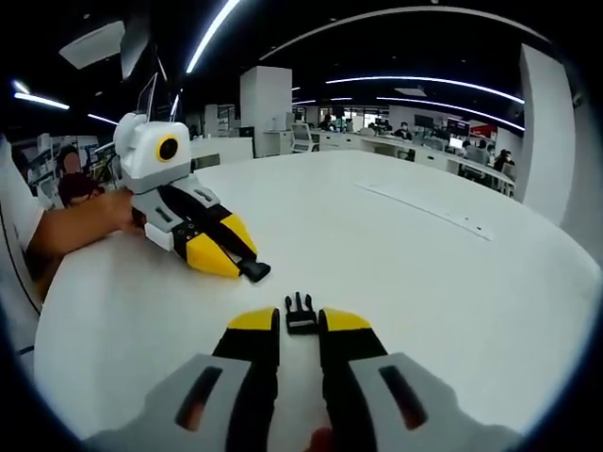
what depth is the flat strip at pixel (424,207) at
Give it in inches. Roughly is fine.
roughly 12 in
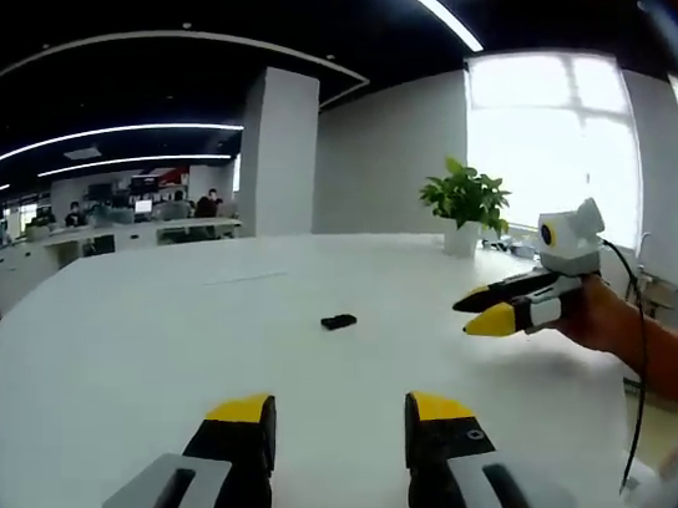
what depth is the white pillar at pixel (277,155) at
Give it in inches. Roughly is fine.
roughly 97 in
